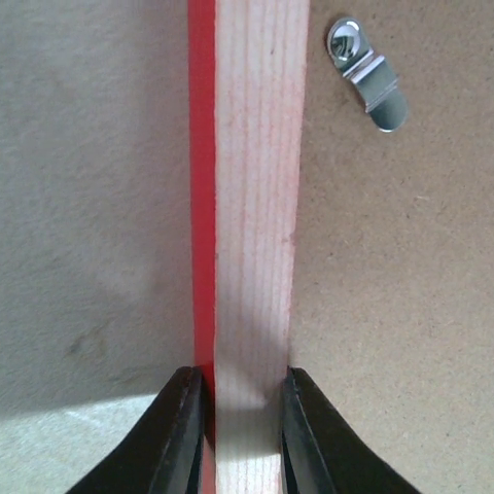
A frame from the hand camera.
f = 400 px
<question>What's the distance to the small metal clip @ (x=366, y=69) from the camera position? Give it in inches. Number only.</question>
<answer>3.1</answer>
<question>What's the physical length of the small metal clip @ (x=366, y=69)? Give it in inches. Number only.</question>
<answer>1.0</answer>
